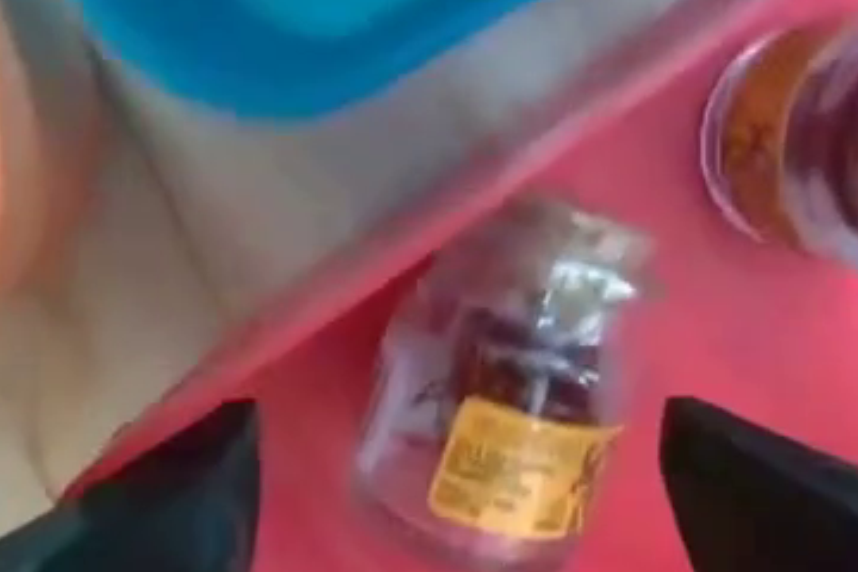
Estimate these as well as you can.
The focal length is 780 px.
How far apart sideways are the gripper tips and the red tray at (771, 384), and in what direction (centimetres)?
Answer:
About 6.6 cm to the right, I think.
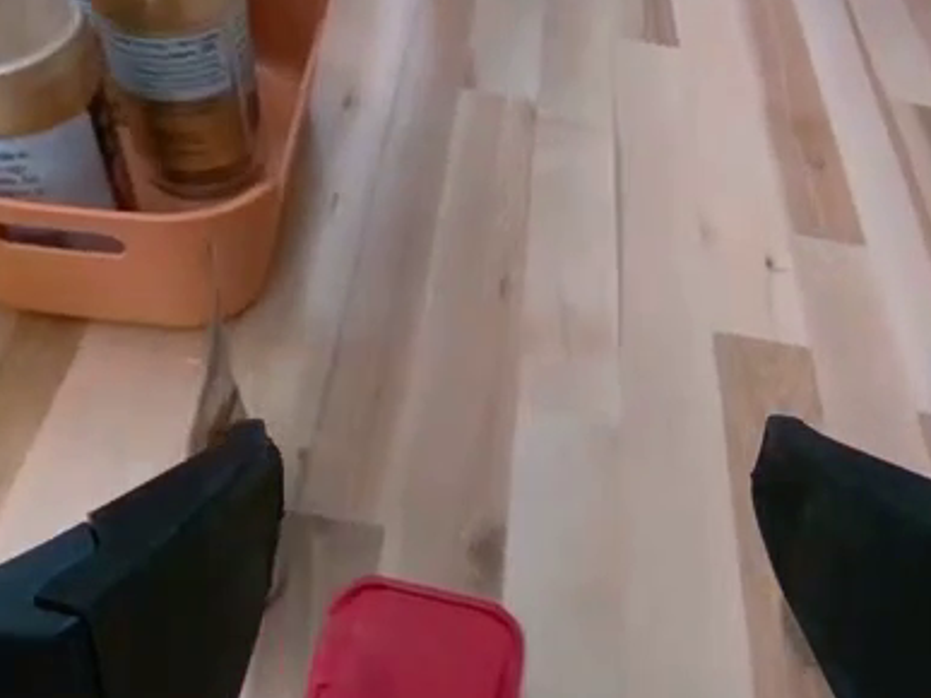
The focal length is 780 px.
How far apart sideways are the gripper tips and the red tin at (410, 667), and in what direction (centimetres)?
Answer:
About 1.8 cm to the left, I think.
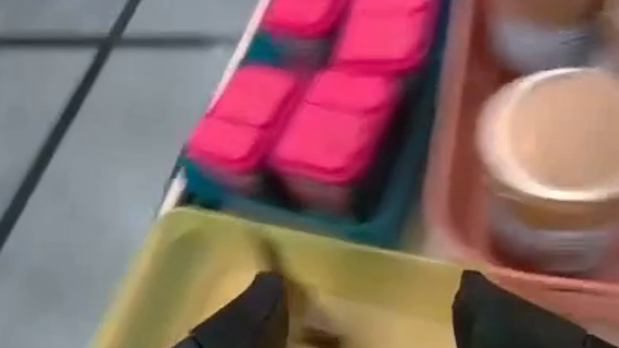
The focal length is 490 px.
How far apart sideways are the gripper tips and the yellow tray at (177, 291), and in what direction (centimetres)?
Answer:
About 9.8 cm to the left, I think.
